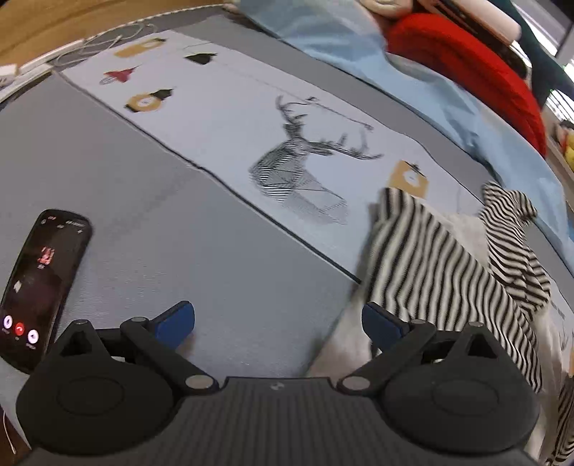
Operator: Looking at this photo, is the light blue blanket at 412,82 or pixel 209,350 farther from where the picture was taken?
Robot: The light blue blanket at 412,82
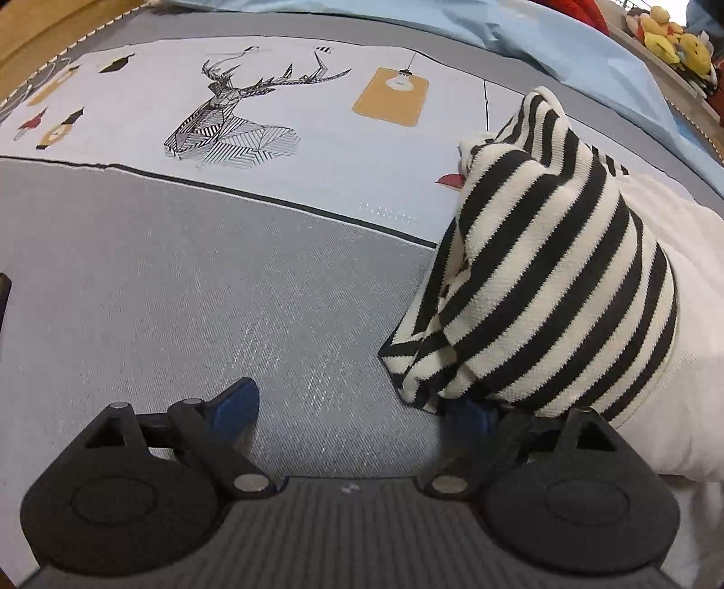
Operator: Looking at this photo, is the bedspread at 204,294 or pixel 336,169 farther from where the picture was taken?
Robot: Pixel 336,169
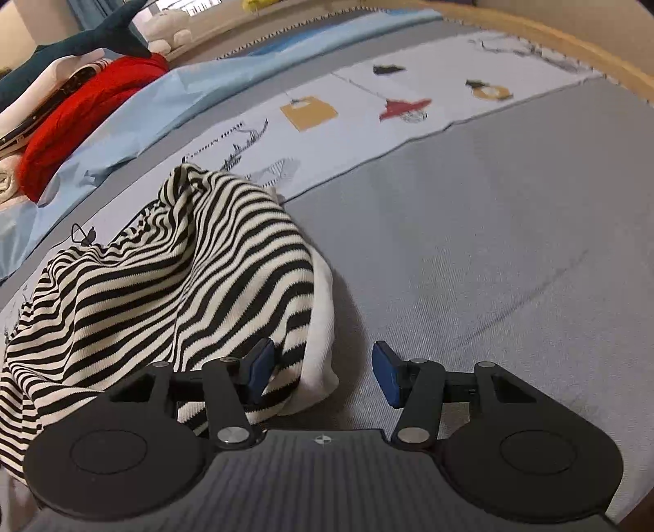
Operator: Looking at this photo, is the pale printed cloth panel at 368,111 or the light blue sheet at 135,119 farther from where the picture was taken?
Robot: The light blue sheet
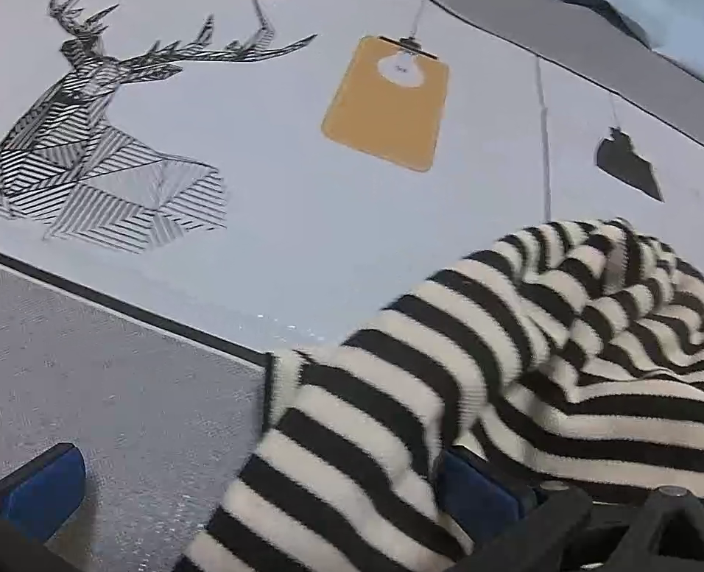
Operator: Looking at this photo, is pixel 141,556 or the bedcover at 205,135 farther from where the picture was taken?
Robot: The bedcover at 205,135
